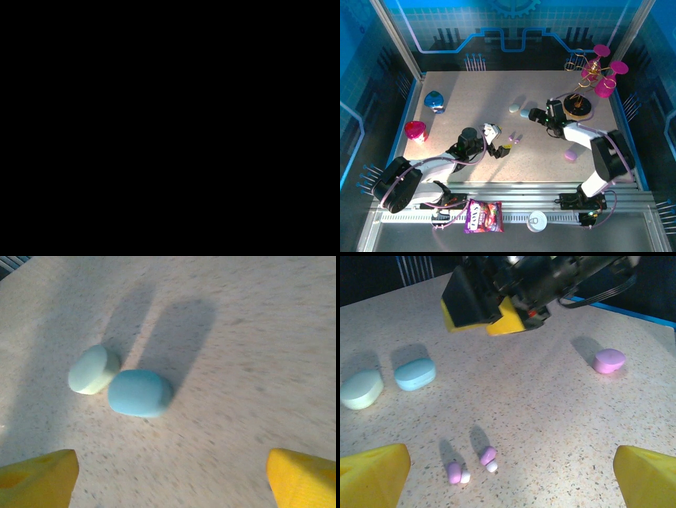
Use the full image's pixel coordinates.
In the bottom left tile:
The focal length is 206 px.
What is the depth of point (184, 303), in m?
0.21
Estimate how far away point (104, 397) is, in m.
0.23
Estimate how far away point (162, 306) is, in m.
0.22
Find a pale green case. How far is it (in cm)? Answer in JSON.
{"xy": [92, 368], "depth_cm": 21.0}
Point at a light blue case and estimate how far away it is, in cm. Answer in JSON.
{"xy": [139, 392], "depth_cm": 17.2}
